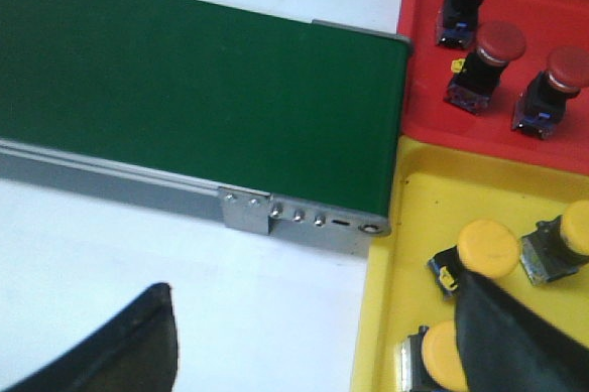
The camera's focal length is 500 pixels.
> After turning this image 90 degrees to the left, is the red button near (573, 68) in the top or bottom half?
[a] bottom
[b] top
[b] top
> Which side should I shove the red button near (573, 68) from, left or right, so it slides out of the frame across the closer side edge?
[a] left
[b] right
[a] left
